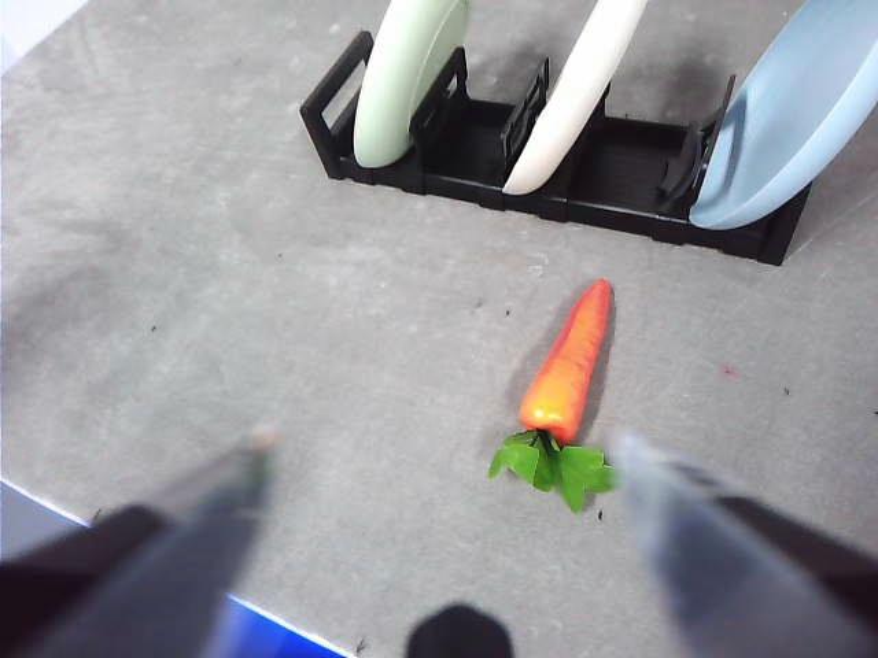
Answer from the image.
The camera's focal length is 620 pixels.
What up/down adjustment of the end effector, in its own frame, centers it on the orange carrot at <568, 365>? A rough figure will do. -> 0.10 m down.
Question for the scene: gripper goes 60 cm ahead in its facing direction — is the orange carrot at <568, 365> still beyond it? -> No.
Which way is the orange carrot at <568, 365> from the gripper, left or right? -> Right.
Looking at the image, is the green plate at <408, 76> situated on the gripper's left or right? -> Left.
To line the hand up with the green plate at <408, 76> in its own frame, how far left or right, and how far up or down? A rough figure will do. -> 0.03 m left, 0.08 m up.
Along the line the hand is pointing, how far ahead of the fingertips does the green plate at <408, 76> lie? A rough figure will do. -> About 0.36 m.
